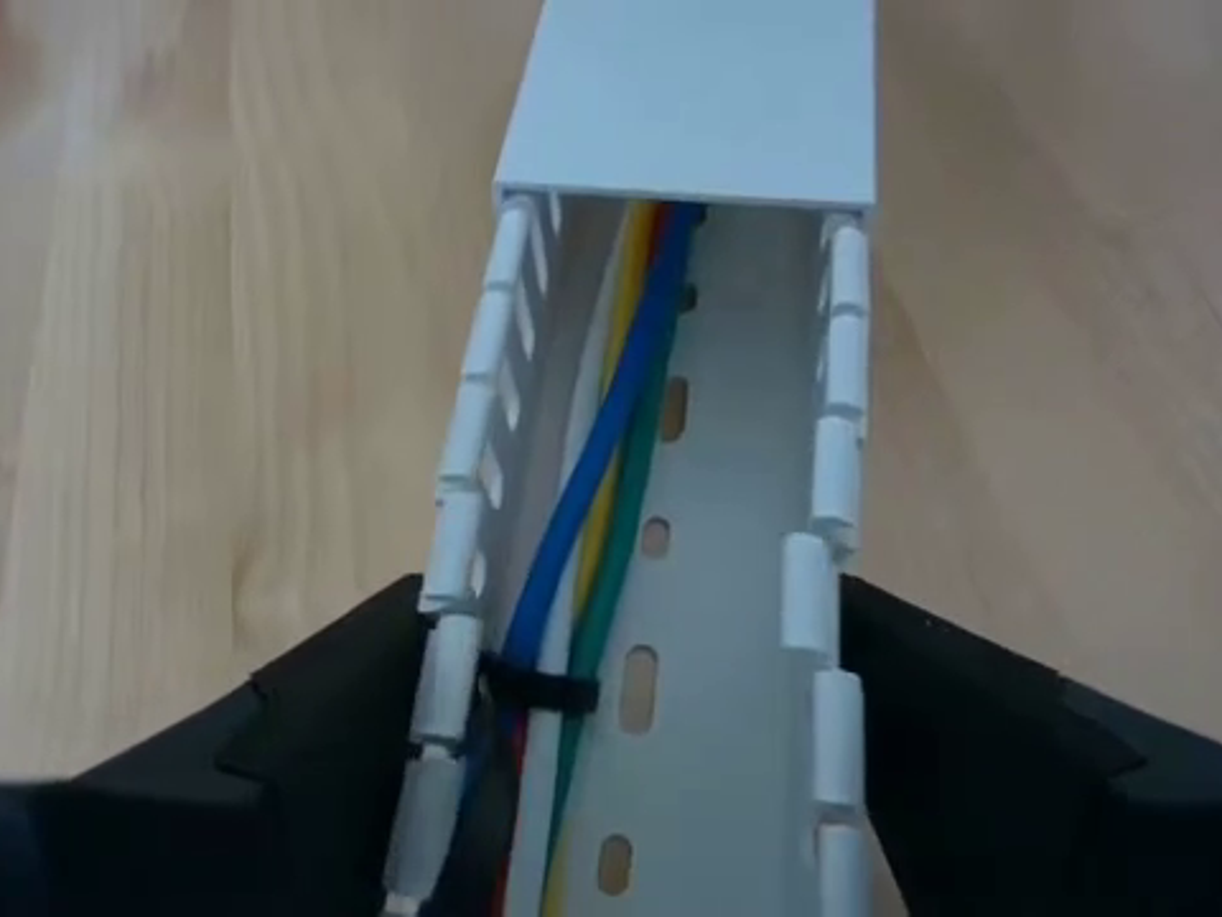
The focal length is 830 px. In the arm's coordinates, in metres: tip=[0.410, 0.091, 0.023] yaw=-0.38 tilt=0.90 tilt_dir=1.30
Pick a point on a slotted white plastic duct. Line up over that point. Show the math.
Slotted white plastic duct: pixel (696, 100)
Where the gripper would land: (648, 654)
Offset right in the picture ≈ 0.012 m
Offset up in the picture ≈ 0.062 m
Picture right, in the arm's axes = (cos(yaw), sin(yaw)) = (cos(-0.38), sin(-0.38)) = (0.929, -0.371)
Picture up, in the arm's axes = (-sin(yaw), cos(yaw)) = (0.371, 0.929)
Move = offset right · picture right + offset up · picture up = 0.012 · (0.929, -0.371) + 0.062 · (0.371, 0.929) = (0.034, 0.053) m
Goal = tip + move = (0.410, 0.091) + (0.034, 0.053) = (0.444, 0.144) m
Length of the move = √(0.034² + 0.053²) = 0.063 m
Lined up before moving (within 0.02 m)? 0.063 ≥ 0.02, so no
